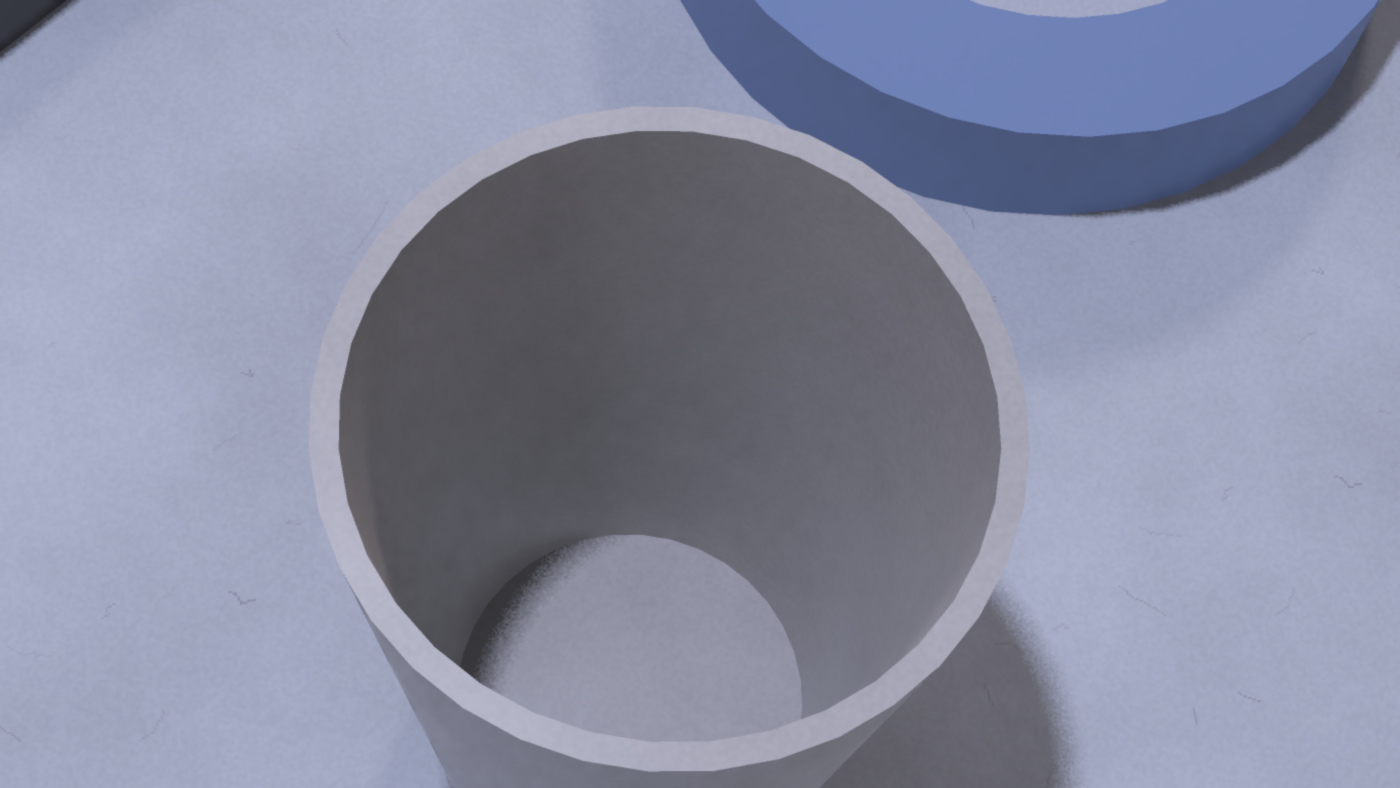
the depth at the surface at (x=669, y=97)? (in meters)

The camera is 0.419 m from the surface at (x=669, y=97).

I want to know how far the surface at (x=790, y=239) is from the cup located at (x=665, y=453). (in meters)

Around 0.057 m, point to point.

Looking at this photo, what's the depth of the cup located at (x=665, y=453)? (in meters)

Around 0.366 m.

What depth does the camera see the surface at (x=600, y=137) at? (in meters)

It's about 0.305 m away.

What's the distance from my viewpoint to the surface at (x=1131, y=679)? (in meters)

I'd say 0.387 m.

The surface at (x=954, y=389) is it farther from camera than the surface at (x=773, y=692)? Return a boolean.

false

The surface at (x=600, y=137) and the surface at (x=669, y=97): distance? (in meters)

Approximately 0.116 m.

